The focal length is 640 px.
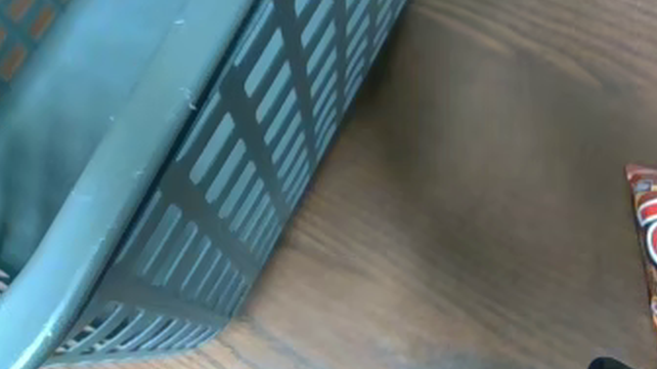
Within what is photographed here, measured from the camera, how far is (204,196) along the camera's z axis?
8.72 inches

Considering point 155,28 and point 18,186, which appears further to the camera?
point 155,28

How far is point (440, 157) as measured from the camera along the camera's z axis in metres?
0.421

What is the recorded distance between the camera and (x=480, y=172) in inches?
16.33

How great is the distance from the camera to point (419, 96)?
43.7 cm

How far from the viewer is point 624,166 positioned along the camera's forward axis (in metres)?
0.407

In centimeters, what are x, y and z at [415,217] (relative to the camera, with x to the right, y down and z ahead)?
(5.4, 2.1, 40.9)

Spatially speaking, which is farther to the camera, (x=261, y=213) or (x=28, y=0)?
(x=28, y=0)

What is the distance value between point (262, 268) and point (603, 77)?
25.3 cm

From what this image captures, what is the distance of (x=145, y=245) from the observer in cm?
19.0

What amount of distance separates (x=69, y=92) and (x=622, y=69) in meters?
0.376

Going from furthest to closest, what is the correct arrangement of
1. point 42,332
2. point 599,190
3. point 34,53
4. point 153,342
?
1. point 34,53
2. point 599,190
3. point 153,342
4. point 42,332

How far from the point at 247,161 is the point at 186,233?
44mm

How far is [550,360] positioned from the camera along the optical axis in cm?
37.4

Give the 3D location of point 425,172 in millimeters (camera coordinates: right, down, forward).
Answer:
(61, -8, 418)

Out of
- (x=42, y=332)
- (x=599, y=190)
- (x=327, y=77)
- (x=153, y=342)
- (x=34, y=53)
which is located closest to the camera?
(x=42, y=332)

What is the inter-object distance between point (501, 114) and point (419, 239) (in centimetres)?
10.1

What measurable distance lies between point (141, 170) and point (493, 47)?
0.353 m

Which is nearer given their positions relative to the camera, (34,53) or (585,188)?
(585,188)

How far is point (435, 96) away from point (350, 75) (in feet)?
0.320

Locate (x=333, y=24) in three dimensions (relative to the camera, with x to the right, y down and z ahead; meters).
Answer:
(0.001, -0.069, 0.275)

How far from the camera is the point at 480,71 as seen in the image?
1.440 feet

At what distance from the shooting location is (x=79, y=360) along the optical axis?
0.684ft
